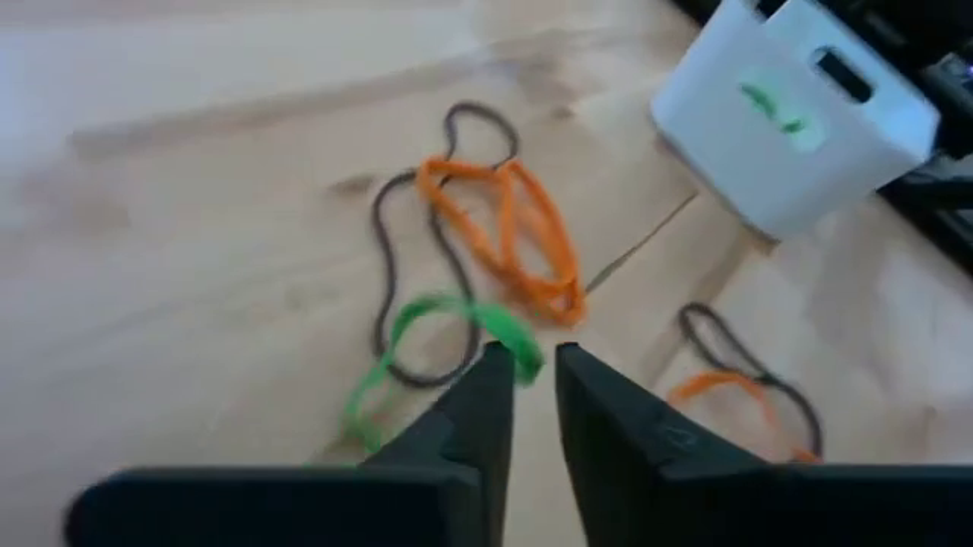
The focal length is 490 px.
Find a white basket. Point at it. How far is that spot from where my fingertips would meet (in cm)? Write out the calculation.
Where the fingertips would meet: pixel (536, 364), depth ≈ 11.0 cm
White basket: pixel (801, 161), depth ≈ 27.1 cm
Ahead = object depth - fingertip depth = 27.1 - 11.0 = 16.1 cm
Right of the fingertips ≈ 16.3 cm
Down from the fingertips ≈ -8.4 cm
Distance = √(ahead² + right² + down²) = √(16.1² + 16.3² + (-8.4)²) = 24.4 cm
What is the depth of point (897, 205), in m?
0.472
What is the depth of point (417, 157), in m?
0.200
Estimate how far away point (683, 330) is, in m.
0.218
